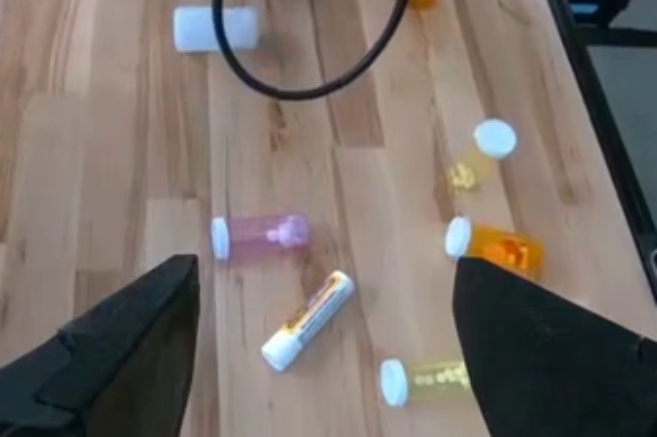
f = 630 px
which direction does the white cap at <391, 379> need to be dragged to reach the pink bottle, right or left? Answer: left
When the pink bottle is moved to the white cap at <391, 379>, is the motion up or down in the image? Answer: down
Does a forward move of 40 cm leave the gripper's fingertips short of the pink bottle? Answer: No
